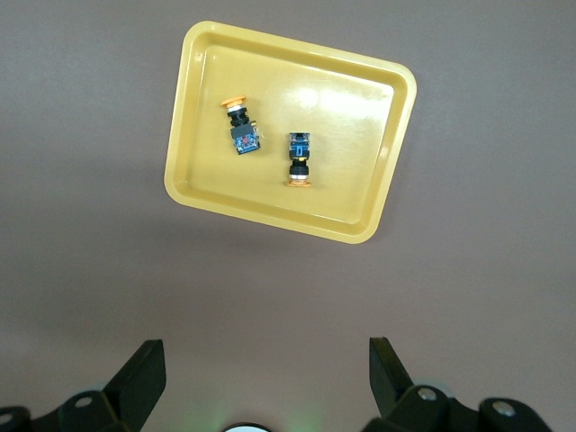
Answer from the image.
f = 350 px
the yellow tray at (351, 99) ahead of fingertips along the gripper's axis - 0.370 metres.
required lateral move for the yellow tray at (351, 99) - Right.
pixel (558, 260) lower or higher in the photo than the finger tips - Higher.
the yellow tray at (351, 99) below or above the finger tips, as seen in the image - Above.
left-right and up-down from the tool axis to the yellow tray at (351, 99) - Right: 0.105 metres, up: 0.191 metres.
